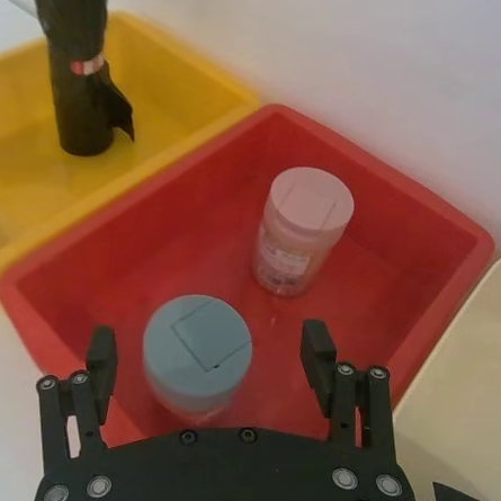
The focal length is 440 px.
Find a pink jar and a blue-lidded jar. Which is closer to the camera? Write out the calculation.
Pink jar: at (302, 233), depth ~ 25.0 cm
Blue-lidded jar: at (197, 352), depth ~ 19.4 cm
Comparison: 19.4 < 25.0
Closer: blue-lidded jar
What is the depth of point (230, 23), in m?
0.349
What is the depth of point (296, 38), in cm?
31.8
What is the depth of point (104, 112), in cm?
35.0
